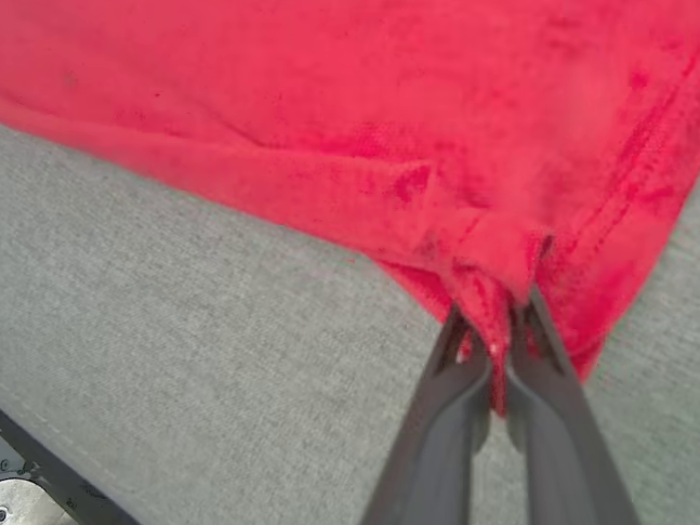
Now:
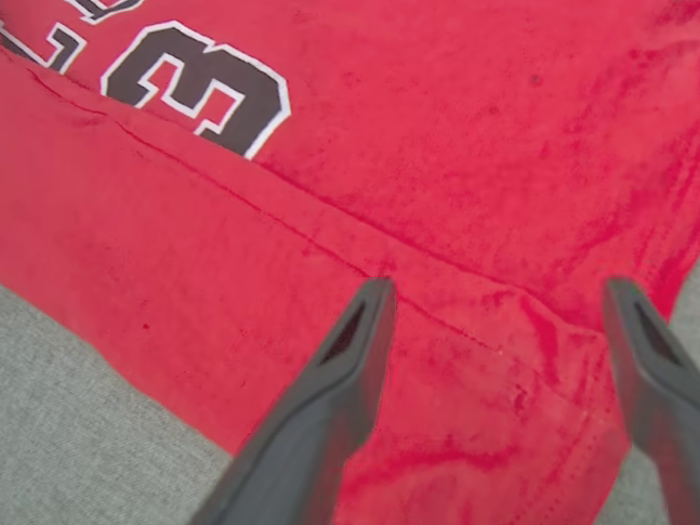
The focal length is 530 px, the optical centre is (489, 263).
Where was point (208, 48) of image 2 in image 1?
out of view
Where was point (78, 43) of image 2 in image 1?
out of view
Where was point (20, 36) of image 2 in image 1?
out of view
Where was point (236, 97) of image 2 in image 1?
out of view
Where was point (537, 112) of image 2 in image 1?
out of view
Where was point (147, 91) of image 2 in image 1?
out of view
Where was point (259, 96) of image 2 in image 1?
out of view
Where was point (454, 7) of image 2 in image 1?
out of view
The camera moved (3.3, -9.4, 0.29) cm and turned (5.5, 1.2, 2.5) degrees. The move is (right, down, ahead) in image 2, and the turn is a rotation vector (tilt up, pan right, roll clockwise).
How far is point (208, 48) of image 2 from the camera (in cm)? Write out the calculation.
Match in image 1: out of view, so can't triangulate
Estimated depth ≈ 20.5 cm
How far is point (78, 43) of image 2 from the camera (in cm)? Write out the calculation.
Match in image 1: out of view, so can't triangulate
Estimated depth ≈ 21.3 cm
